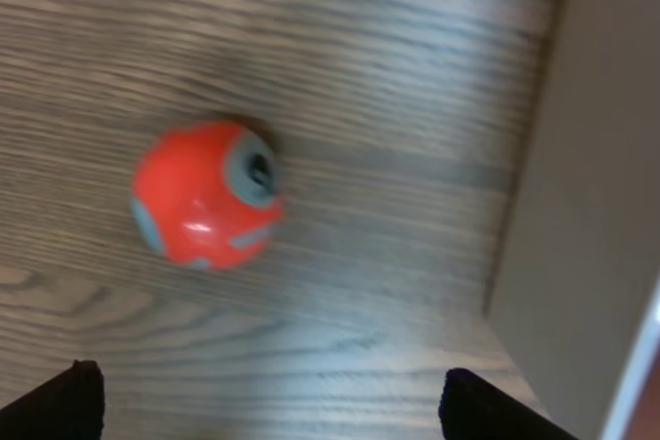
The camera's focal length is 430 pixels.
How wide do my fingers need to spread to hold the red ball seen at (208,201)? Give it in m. The red ball seen at (208,201): about 0.052 m.
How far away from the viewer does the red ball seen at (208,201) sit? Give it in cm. Around 14.4 cm.
